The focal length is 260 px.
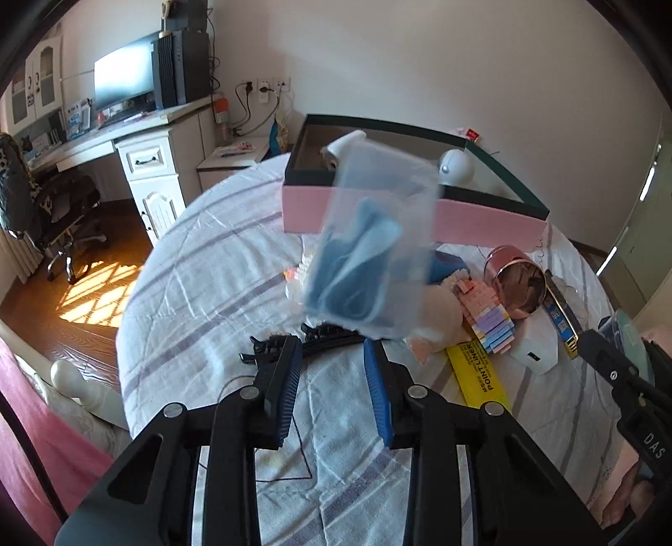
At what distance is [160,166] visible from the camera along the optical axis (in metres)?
0.79

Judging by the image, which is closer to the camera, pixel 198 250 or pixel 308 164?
pixel 198 250

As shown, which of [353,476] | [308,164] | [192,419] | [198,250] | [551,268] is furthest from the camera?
[308,164]

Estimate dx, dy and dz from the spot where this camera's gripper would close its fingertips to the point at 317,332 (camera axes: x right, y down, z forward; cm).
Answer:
(-0.7, -0.3, 1.5)

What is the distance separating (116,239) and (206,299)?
1.71 meters

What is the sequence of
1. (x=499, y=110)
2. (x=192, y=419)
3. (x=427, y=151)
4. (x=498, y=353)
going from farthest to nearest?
(x=499, y=110) → (x=427, y=151) → (x=498, y=353) → (x=192, y=419)

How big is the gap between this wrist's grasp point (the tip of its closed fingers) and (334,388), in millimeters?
25

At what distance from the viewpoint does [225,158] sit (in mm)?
998

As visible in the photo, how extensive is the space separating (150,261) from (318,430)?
0.617 ft

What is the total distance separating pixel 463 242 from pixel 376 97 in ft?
3.96

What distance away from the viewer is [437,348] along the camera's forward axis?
5.22 inches

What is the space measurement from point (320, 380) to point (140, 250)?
4.980 feet

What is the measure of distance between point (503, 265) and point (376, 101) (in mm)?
1280

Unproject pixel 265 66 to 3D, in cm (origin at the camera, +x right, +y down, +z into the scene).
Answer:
(-32.0, -103.5, 93.4)

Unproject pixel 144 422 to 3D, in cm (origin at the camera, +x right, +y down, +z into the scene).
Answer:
(-10.5, 8.2, 10.0)

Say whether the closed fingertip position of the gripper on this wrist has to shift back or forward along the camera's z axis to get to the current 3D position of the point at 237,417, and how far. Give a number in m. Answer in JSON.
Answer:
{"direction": "back", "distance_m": 0.070}

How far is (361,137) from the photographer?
0.27 metres

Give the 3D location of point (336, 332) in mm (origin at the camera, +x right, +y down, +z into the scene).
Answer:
(3, 32, 147)

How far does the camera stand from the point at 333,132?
355 millimetres

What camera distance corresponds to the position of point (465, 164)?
0.748 feet

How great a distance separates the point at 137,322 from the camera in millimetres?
142

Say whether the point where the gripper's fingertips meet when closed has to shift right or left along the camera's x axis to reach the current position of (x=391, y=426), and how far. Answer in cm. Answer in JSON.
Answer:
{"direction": "right", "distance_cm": 1.8}

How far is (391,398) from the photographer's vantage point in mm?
73

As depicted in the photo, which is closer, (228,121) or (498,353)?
(498,353)

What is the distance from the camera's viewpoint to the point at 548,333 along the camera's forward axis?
138 millimetres

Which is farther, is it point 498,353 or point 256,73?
point 256,73

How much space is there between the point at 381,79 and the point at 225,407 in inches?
55.18
